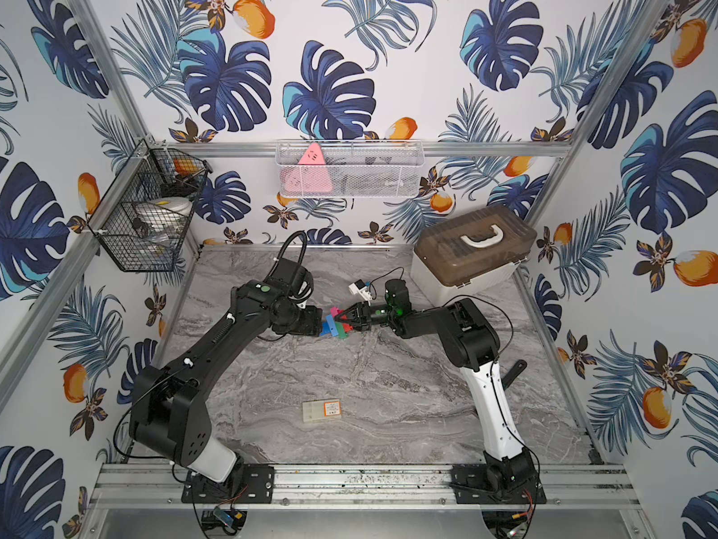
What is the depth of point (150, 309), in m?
1.00
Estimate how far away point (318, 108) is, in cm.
88.2
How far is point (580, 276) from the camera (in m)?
0.93
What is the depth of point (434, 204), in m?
1.14
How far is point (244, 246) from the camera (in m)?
1.28
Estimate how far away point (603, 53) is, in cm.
78.5
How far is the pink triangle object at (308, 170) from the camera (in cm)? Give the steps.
Endpoints: (308, 148), (308, 192)
Physical size ≈ 11.5 cm
Size in the image = 192 - 148 = 44 px
Focal length ≈ 330 px
Distance = focal length × physical size / size in the image = 330 × 11.5 / 44 = 86.2 cm
